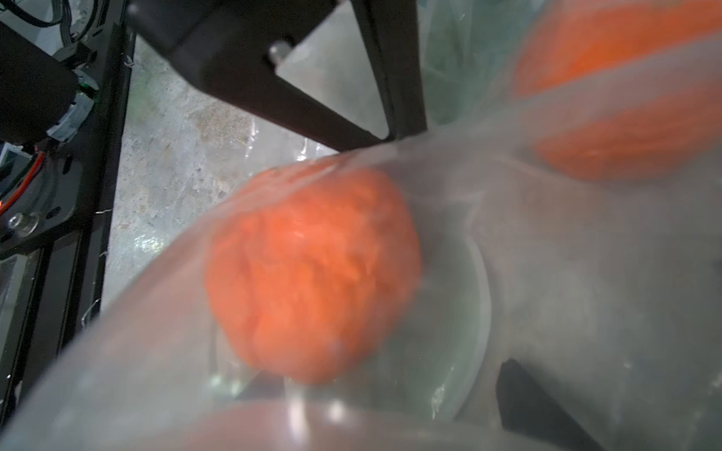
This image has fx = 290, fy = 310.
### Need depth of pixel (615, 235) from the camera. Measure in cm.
About 9.8 centimetres

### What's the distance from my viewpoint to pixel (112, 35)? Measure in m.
About 0.260 metres

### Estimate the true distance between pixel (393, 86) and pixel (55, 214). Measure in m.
About 0.220 metres

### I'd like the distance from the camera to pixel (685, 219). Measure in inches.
About 3.6 inches

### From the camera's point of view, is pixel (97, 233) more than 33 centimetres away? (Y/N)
N

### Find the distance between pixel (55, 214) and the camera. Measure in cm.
About 19.1 centimetres

